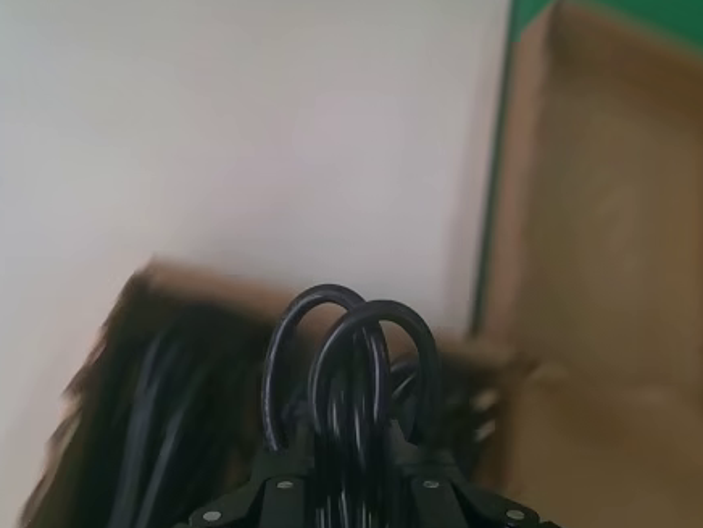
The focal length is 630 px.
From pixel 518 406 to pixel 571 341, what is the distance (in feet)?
0.30

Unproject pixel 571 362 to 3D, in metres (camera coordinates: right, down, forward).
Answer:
(0.128, 0.057, 0.380)

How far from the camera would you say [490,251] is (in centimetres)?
37.5

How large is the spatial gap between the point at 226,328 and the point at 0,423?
0.345 ft

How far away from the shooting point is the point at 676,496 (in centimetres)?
36.5

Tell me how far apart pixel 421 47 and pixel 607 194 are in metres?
0.16

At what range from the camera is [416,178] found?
38.3 cm

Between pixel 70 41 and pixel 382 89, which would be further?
pixel 382 89

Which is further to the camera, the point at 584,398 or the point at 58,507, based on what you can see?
the point at 584,398

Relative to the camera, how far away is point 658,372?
40.3 centimetres

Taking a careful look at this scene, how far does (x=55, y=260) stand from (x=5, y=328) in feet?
0.12

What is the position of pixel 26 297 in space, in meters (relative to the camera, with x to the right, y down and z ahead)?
(-0.150, 0.016, 0.284)

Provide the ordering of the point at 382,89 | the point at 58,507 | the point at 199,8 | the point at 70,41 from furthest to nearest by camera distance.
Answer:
the point at 382,89 > the point at 199,8 > the point at 70,41 > the point at 58,507

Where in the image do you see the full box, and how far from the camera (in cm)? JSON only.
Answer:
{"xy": [123, 483], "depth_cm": 25.0}

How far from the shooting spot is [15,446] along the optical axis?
0.27m

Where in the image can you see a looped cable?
(347, 338)

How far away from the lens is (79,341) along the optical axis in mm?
289

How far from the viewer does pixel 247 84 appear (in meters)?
0.36

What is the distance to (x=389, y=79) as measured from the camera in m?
0.40
